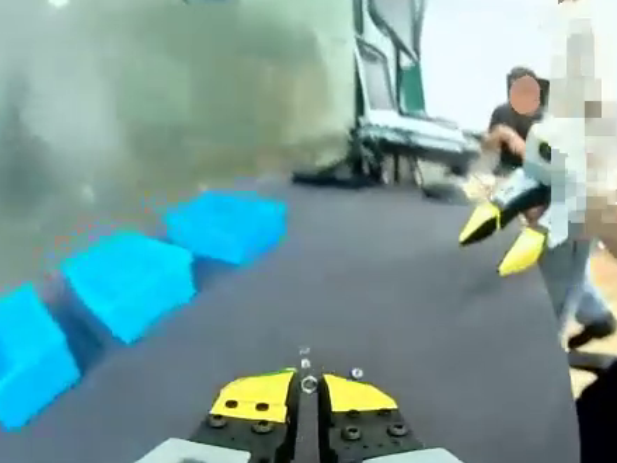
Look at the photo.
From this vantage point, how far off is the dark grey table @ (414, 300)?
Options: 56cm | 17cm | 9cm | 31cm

31cm

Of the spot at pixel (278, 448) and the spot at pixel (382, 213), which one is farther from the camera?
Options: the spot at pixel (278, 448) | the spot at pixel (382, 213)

the spot at pixel (382, 213)

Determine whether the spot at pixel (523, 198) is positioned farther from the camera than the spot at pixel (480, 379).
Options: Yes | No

Yes

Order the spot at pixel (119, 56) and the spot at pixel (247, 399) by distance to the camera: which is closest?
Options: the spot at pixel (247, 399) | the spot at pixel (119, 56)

the spot at pixel (247, 399)

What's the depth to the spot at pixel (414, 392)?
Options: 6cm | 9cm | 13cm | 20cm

20cm

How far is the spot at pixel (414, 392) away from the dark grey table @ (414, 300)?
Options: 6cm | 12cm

12cm

